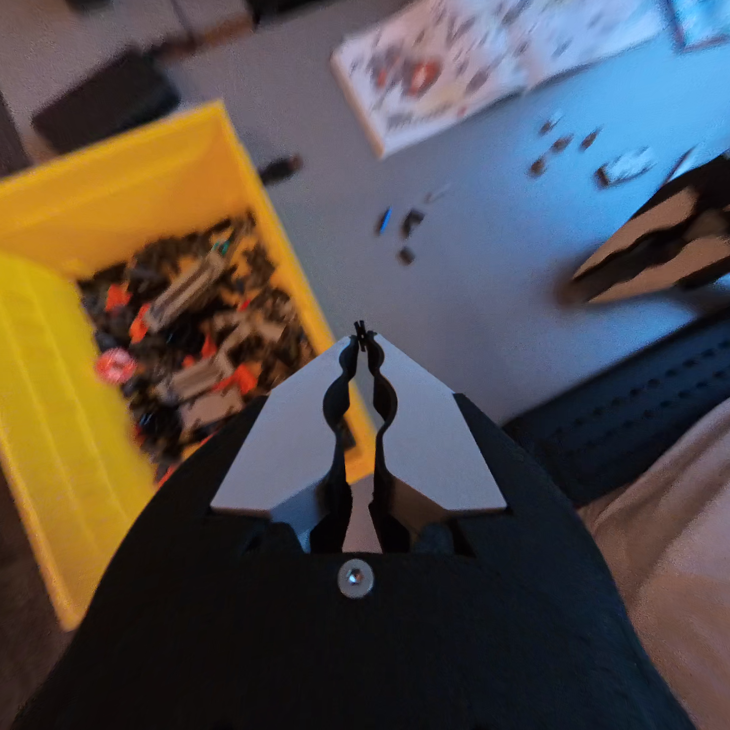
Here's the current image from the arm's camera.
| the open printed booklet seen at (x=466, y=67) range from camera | 32.4cm |
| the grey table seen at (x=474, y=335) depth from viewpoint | 31.9cm |
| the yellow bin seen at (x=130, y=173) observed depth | 23.2cm |
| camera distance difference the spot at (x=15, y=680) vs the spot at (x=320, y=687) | 86.0cm |
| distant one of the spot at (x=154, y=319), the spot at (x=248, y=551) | The spot at (x=154, y=319) |
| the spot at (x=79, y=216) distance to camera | 24.4cm |
